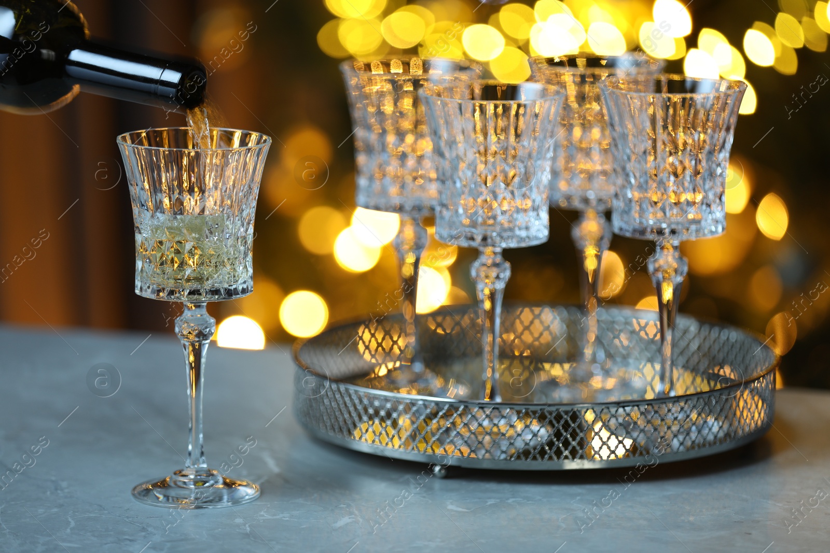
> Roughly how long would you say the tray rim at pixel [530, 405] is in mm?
298
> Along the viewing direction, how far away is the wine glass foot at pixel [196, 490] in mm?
923
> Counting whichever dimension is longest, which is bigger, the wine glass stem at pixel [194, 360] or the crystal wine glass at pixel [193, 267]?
crystal wine glass
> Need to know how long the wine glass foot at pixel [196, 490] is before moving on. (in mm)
71
